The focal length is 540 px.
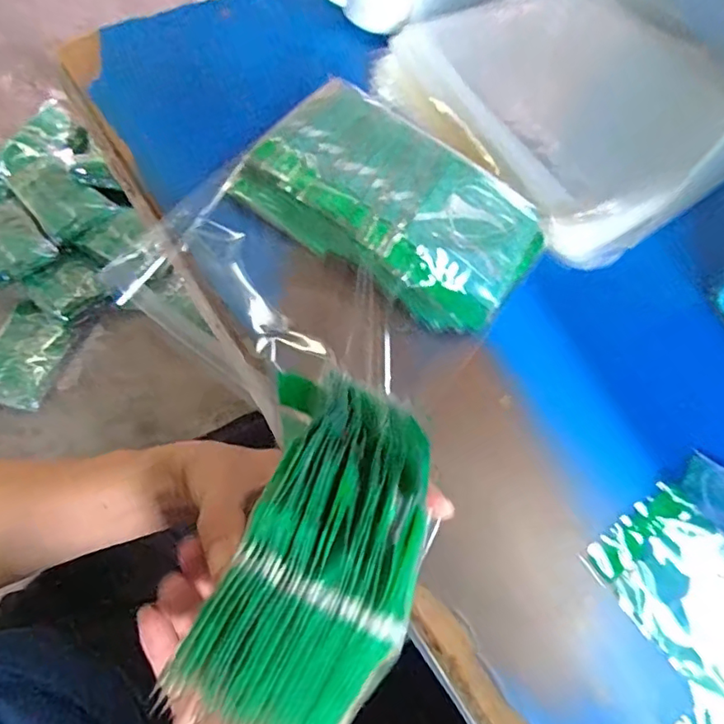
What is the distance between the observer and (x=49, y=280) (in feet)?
3.96

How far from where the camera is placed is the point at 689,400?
18.92 inches

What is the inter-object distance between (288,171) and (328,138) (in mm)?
53

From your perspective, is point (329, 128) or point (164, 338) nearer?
point (329, 128)

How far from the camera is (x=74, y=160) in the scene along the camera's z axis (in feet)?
4.22

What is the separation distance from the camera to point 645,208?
1.749 ft

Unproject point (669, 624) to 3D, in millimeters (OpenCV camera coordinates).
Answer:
(222, 189, 393)

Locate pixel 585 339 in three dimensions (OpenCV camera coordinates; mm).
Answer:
(198, -20, 484)

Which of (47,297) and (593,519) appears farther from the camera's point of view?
(47,297)

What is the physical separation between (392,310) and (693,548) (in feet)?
0.97

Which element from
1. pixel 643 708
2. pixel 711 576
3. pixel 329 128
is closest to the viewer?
pixel 643 708

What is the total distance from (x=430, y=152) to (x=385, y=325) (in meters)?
0.17

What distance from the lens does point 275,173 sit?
46.9 cm

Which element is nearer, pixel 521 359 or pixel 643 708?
pixel 643 708

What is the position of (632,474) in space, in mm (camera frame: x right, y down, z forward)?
(220, 92, 444)

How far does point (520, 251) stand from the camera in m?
0.48

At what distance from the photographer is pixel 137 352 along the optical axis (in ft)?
4.19

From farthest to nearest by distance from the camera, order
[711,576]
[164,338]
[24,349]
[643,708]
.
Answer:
1. [164,338]
2. [24,349]
3. [711,576]
4. [643,708]

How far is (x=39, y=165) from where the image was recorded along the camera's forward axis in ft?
4.23

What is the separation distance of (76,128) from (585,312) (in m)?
1.41

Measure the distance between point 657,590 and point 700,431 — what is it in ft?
0.48

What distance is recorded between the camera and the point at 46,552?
36.4 centimetres

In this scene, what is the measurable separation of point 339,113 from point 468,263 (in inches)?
7.43
